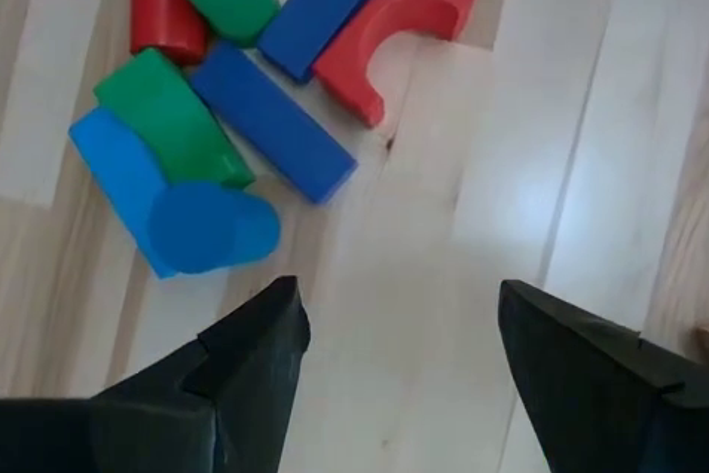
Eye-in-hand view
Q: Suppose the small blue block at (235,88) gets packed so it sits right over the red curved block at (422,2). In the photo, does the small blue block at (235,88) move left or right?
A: right
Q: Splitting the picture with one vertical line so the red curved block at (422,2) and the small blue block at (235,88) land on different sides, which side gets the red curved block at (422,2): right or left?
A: right
